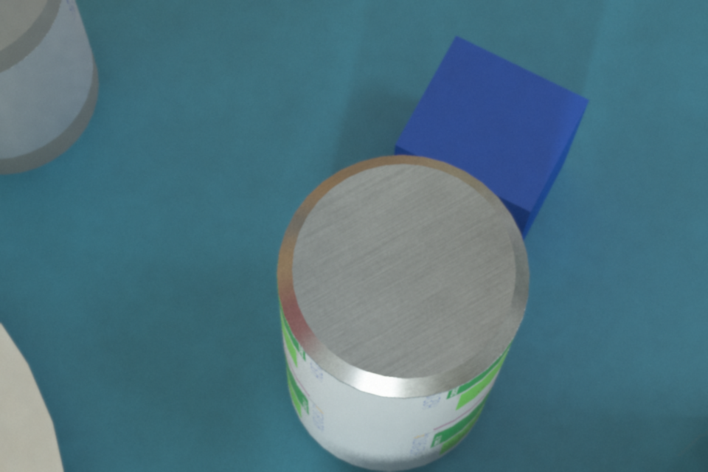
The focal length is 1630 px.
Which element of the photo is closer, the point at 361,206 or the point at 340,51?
the point at 361,206

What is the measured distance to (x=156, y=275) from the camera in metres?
0.548

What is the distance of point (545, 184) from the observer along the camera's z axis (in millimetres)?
502

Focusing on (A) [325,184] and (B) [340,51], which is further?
(B) [340,51]

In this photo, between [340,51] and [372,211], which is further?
[340,51]

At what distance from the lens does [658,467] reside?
20.91 inches

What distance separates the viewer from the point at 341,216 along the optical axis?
42.7 cm

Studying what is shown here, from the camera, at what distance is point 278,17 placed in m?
0.578

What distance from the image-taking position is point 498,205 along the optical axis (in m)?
0.431

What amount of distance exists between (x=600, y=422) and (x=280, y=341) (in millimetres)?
109

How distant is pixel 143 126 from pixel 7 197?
0.171 feet

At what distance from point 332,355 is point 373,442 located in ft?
0.232

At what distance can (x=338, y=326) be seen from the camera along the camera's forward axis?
1.371ft

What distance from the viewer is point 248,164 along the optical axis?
1.840 ft

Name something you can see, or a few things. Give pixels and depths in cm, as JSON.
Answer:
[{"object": "can", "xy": [398, 308], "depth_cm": 42.0}]

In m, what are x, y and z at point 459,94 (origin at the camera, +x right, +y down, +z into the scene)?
(0.033, -0.044, 0.508)

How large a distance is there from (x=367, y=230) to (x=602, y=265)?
15.0 cm

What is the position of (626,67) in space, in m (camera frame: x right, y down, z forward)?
(0.096, -0.059, 0.574)
